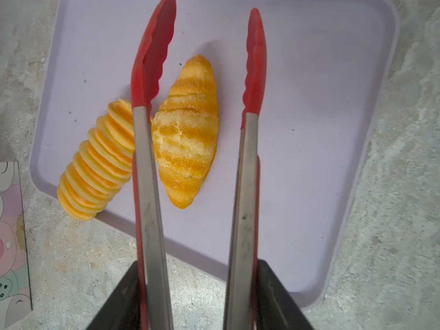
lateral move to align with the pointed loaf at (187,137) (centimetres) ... left: 0.7
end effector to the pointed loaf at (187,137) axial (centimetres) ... 11.9
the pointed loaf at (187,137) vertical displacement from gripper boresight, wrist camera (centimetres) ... up: 0.4
